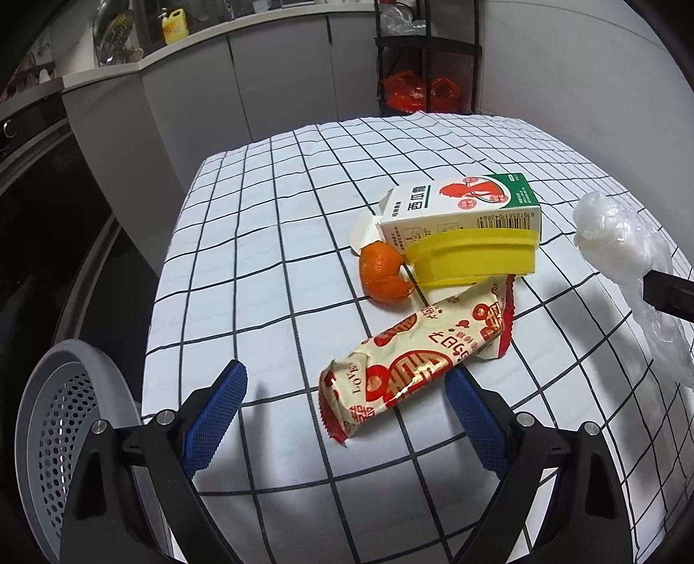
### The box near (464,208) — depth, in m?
Around 0.134 m

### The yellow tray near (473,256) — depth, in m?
Around 0.103 m

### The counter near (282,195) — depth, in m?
Around 0.246 m

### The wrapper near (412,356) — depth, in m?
Around 0.101 m

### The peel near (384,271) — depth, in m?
Around 0.144 m

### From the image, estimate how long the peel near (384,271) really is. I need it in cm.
Around 3.9 cm

